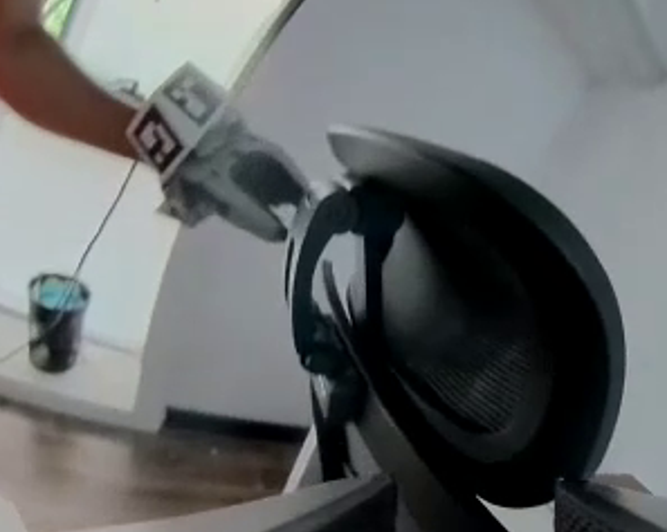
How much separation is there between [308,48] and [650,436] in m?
1.472

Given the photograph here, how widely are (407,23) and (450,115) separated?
1.137 ft

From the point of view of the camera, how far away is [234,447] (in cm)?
132.1

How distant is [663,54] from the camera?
776 millimetres

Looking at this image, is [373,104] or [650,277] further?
[373,104]

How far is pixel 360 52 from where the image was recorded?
100.7 centimetres

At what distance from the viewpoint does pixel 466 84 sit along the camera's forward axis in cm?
109.8

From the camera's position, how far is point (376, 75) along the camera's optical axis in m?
1.045

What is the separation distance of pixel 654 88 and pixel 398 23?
1.042 metres

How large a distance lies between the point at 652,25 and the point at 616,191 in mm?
667

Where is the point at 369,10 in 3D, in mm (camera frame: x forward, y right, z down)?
(950, 49, -783)

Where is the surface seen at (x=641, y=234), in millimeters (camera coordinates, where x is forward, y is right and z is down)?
(775, 946, -130)

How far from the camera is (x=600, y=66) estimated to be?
3.551 ft

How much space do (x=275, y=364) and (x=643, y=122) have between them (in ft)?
5.609

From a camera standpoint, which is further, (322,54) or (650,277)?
(322,54)

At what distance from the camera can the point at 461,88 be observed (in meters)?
1.101

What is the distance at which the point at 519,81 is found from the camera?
1118 millimetres

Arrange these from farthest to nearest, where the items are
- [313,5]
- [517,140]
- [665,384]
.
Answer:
[517,140] → [313,5] → [665,384]

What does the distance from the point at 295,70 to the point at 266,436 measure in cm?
134.6

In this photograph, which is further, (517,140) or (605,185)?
(517,140)

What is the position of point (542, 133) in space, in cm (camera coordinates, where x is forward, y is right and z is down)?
(122.5, 84.2, -60.5)

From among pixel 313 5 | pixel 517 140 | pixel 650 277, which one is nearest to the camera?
pixel 650 277

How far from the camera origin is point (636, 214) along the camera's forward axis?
0.812 meters
